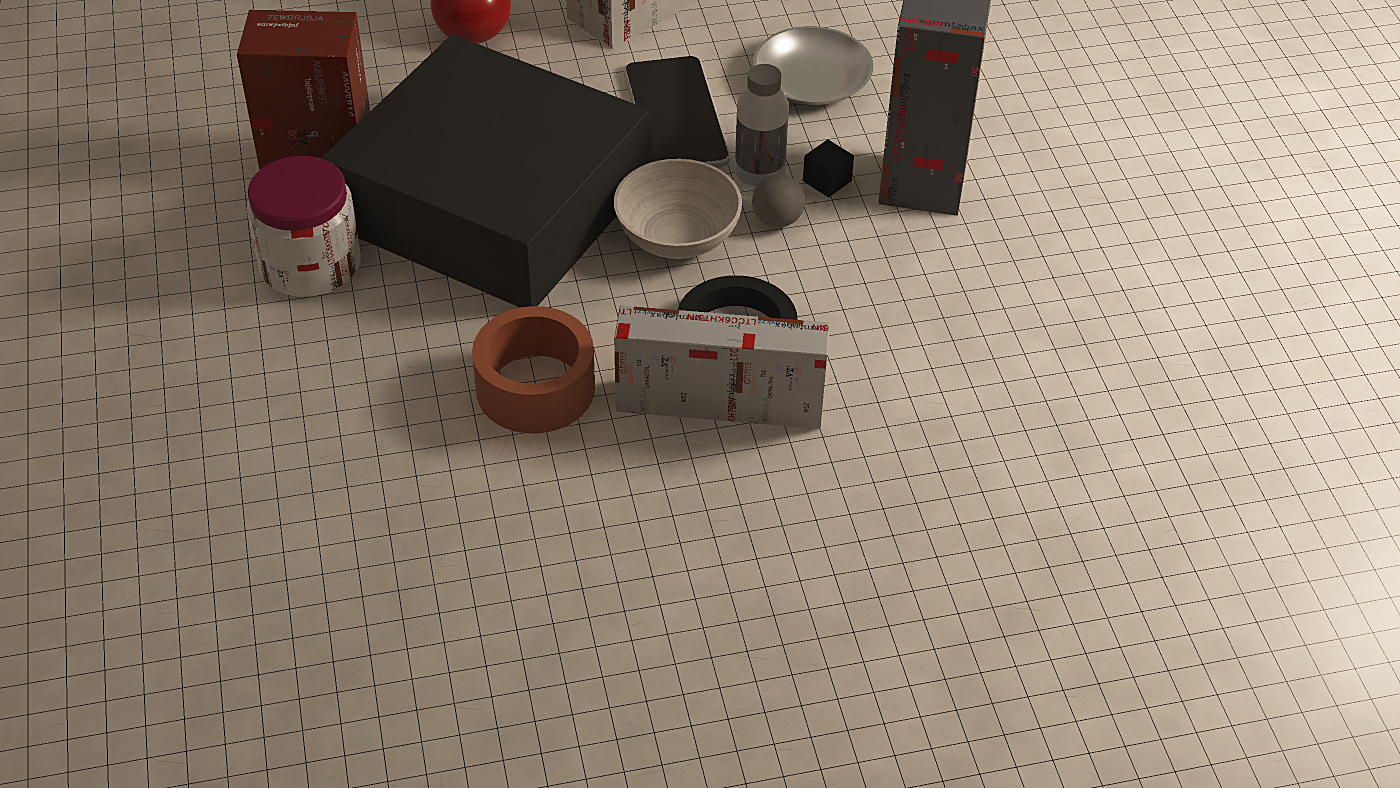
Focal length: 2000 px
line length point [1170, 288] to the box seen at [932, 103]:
0.27 meters.
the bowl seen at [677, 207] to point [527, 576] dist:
0.43 meters.
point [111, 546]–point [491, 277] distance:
0.40 meters.
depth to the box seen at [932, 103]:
1.74 meters.
